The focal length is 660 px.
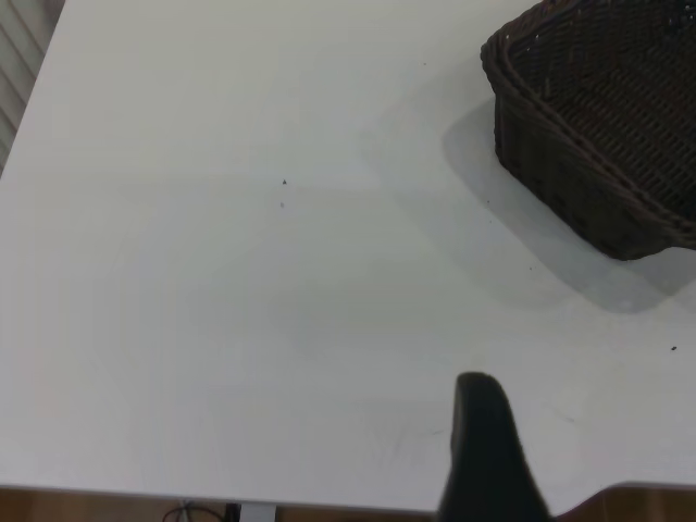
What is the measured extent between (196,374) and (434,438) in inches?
6.24

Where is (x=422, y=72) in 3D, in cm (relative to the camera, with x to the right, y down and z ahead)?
(5.6, -16.5, 56.0)

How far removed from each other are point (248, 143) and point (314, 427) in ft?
0.762

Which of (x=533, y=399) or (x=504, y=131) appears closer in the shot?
(x=533, y=399)

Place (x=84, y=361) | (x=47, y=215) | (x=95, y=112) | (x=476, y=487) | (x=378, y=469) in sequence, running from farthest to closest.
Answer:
(x=95, y=112)
(x=47, y=215)
(x=84, y=361)
(x=378, y=469)
(x=476, y=487)

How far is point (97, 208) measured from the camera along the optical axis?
494 mm

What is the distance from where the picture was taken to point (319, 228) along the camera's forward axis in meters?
0.488

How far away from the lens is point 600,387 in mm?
434

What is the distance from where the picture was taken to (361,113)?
1.768 feet

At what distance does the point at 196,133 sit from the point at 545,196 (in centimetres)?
27.2

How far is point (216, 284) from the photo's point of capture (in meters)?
0.466

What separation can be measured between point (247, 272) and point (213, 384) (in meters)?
0.084

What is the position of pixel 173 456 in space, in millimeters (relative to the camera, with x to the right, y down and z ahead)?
(-112, 115, 412)

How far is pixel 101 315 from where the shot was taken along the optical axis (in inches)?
17.89

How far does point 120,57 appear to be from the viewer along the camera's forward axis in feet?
1.845

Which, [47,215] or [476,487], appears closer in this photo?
[476,487]

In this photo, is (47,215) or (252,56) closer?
(47,215)

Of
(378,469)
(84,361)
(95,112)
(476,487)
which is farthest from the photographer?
(95,112)

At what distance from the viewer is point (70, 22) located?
1.905 ft

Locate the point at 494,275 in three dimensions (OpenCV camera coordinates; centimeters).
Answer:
(9.8, 0.5, 47.2)

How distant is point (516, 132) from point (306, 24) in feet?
0.770

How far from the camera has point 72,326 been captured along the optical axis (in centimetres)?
45.1

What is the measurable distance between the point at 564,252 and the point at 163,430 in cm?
29.9
